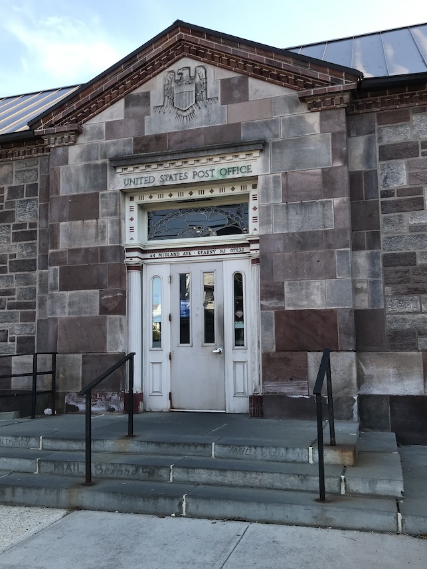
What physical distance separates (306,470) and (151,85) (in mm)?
6203

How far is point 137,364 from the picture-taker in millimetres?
8486

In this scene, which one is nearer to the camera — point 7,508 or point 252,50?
point 7,508

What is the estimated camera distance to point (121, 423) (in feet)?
24.0

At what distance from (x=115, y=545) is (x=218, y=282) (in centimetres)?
470

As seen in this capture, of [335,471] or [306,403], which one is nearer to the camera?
[335,471]

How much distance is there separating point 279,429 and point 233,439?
806mm

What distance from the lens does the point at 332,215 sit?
755 centimetres

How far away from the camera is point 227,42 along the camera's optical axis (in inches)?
324

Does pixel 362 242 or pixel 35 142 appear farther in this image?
pixel 35 142

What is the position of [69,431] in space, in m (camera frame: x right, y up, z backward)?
(-1.76, -1.80, -6.76)

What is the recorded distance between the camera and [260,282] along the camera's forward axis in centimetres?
775

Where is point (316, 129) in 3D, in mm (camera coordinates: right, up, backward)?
(1417, 2139, -7763)

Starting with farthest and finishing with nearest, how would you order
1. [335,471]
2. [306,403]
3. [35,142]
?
[35,142], [306,403], [335,471]

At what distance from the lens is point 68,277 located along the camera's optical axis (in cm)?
866

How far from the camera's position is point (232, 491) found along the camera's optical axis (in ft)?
16.5

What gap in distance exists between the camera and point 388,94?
771 cm

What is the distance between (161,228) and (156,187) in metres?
0.69

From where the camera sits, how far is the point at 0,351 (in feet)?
30.3

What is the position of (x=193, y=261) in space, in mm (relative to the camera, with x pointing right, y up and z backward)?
(-305, 344, -8533)

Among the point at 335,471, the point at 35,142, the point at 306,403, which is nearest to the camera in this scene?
the point at 335,471

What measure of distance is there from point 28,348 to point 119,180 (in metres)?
3.12

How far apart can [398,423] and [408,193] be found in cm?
305
